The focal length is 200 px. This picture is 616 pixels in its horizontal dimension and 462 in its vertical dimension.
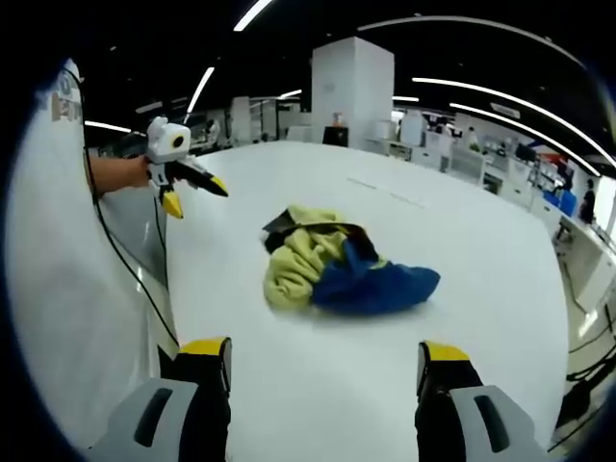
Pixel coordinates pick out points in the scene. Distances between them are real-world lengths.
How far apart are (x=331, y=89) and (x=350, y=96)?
1.489ft

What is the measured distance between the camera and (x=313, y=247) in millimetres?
269

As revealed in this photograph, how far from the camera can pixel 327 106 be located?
8.936ft

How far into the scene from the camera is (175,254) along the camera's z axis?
309 mm

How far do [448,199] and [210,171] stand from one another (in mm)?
1016

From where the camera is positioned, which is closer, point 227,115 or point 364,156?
point 364,156

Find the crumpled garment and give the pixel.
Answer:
[336,269]

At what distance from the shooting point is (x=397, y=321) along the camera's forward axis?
0.207 meters

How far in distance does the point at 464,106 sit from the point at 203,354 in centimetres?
688.5

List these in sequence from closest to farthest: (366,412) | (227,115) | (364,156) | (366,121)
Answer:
(366,412), (364,156), (366,121), (227,115)

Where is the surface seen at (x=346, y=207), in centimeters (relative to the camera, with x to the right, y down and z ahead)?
(6.4, -8.9, 46.0)

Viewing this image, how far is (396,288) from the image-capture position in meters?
0.209

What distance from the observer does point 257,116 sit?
4953 millimetres

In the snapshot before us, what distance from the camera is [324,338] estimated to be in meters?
0.194

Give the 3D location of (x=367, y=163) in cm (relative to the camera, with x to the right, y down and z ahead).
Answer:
(23.5, -39.9, 90.3)

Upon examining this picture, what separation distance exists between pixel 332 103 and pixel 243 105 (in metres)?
3.636

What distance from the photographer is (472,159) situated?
1.548 meters

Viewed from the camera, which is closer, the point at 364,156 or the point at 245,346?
the point at 245,346
